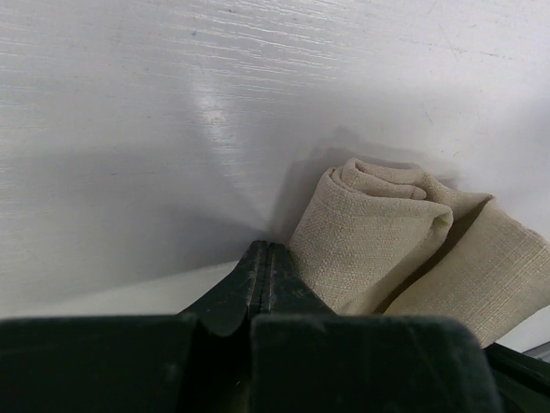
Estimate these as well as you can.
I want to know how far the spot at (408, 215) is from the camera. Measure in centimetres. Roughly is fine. 13 cm.
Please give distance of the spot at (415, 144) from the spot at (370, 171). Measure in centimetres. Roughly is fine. 3 cm.
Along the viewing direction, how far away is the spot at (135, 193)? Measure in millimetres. 116 mm.
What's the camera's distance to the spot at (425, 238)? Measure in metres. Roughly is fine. 0.15 m.
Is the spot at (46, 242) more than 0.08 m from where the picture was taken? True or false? True.
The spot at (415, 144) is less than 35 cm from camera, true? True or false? True.
